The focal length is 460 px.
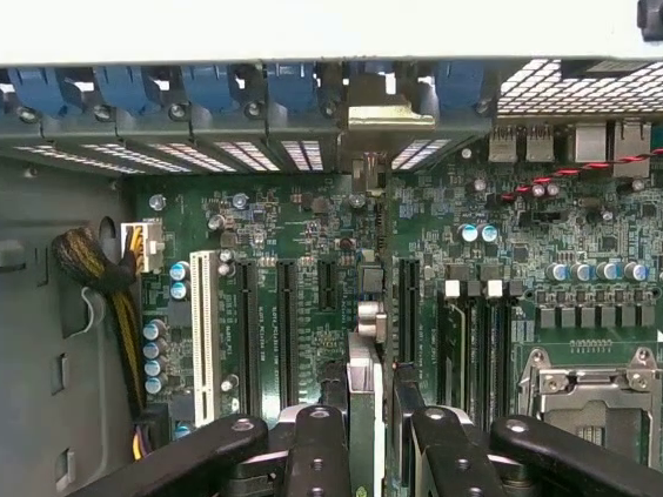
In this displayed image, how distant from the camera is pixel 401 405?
120 mm

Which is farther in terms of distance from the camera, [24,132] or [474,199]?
[474,199]

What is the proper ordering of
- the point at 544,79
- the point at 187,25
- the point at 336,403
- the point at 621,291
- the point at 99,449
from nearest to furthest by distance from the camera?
the point at 187,25, the point at 336,403, the point at 544,79, the point at 99,449, the point at 621,291

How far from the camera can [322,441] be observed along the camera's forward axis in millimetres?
96

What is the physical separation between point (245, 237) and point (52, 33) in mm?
155

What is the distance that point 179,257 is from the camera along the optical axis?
0.769 feet

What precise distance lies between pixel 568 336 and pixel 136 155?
0.717 feet

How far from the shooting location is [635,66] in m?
0.10

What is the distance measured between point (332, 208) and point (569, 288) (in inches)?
5.05

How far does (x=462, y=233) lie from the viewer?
8.90 inches

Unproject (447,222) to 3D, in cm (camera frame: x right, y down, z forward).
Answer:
(5.9, -1.3, 23.3)

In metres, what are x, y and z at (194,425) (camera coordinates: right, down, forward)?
(-0.070, 0.090, 0.236)

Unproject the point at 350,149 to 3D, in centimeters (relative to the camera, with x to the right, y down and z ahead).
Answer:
(0.6, -3.1, 14.5)

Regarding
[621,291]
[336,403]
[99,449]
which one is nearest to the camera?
[336,403]

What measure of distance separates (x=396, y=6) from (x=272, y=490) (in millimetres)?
99

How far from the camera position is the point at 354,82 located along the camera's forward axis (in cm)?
12.1

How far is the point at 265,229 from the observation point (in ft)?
0.77

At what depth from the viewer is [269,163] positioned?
0.19 metres

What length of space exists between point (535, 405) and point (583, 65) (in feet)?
0.62

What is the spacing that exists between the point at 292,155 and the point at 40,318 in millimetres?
109

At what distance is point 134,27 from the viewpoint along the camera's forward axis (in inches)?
3.21

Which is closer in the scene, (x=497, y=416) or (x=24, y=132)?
(x=24, y=132)
